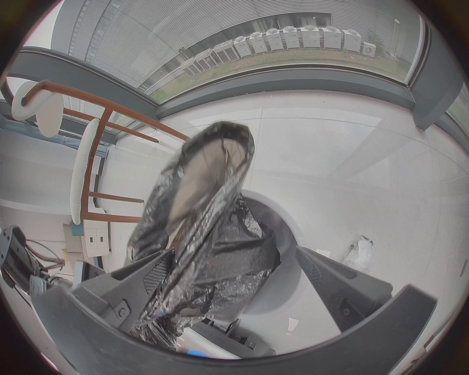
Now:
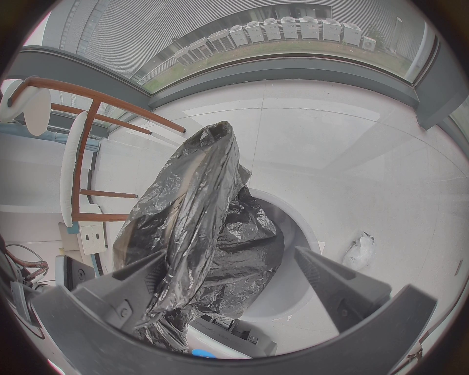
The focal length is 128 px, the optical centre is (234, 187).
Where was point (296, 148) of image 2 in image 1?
[294, 156]
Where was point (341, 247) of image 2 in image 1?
[340, 251]
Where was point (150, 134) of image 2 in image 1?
[157, 143]
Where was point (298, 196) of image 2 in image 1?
[295, 202]
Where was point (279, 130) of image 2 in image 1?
[278, 139]
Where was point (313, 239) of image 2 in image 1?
[300, 236]
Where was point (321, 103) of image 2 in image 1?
[317, 112]
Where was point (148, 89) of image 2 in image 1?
[155, 99]
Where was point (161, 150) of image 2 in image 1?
[167, 158]
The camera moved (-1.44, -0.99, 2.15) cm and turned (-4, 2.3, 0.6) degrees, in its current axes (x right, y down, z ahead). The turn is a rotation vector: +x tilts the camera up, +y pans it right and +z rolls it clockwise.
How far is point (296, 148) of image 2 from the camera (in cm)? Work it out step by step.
Match in image 1: (294, 156)
Lens distortion: too large to triangulate
Estimated depth ~ 34.1 cm
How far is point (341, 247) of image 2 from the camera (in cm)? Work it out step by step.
Match in image 1: (340, 251)
Lens distortion: too large to triangulate
Estimated depth ~ 27.1 cm
